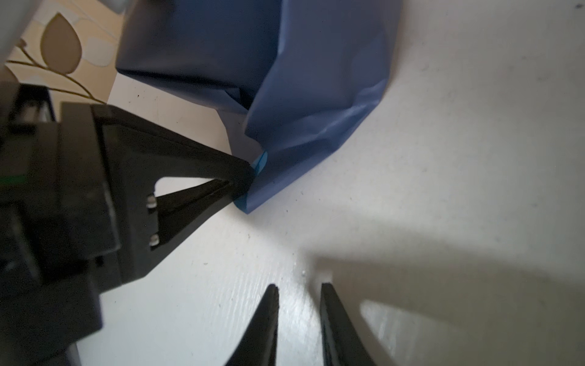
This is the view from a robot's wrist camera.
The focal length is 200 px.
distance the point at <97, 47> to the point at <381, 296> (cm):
73.6
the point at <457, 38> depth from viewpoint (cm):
9.0
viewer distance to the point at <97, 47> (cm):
49.0
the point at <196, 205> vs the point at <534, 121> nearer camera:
point at <534, 121>
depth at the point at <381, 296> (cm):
8.7
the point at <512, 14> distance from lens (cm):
8.1
